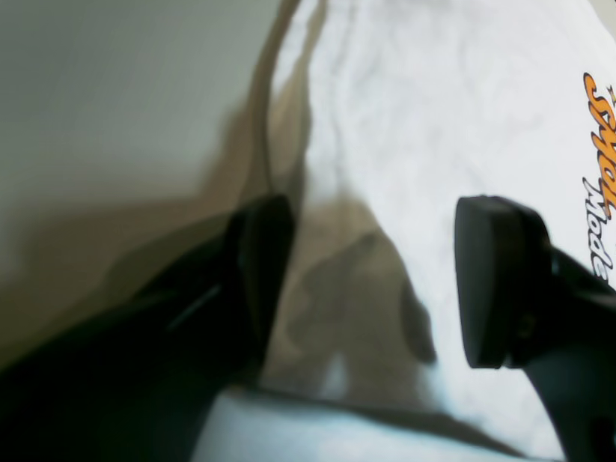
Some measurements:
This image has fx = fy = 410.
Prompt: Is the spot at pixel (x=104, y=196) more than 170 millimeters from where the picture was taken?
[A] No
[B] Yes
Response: A

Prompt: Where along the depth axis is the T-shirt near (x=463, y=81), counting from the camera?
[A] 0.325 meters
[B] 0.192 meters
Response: B

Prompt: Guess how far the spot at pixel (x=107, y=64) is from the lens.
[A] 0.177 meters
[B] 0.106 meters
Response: B

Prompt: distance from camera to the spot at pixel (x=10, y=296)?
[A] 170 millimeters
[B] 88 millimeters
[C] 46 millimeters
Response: B

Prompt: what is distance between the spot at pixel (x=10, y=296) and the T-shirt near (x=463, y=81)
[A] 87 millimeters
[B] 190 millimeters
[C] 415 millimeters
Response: B

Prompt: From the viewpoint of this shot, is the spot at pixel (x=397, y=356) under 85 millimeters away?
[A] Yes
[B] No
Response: B

